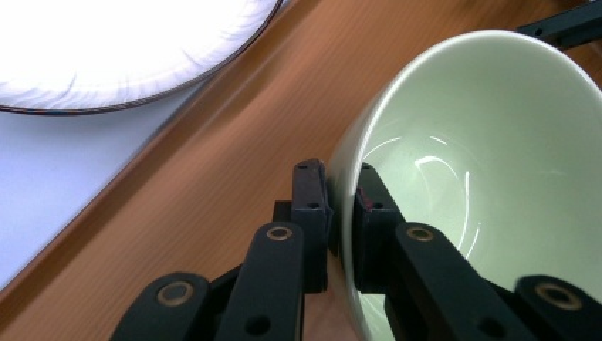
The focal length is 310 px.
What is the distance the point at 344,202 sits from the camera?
8.8 cm

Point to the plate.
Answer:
(121,49)

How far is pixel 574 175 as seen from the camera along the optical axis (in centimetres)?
15.5

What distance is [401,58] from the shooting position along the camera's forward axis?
219 millimetres

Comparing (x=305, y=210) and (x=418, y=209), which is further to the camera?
(x=418, y=209)

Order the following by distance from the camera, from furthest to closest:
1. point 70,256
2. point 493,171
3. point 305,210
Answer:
point 493,171 > point 70,256 > point 305,210

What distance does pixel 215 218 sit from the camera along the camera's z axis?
6.04 inches

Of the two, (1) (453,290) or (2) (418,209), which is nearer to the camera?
(1) (453,290)

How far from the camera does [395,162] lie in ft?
0.592

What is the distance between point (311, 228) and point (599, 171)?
0.483 ft

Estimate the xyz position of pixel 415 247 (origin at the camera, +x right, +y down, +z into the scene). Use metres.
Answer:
(0.025, 0.017, 0.068)

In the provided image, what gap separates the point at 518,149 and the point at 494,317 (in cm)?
15.4

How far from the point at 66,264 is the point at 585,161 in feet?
0.786

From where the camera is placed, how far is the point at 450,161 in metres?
0.184

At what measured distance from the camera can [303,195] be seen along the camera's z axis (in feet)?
0.286

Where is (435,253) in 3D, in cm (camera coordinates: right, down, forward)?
(2.9, 1.8, 6.6)

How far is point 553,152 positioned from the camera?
6.32 inches

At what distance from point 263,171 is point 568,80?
0.143 metres
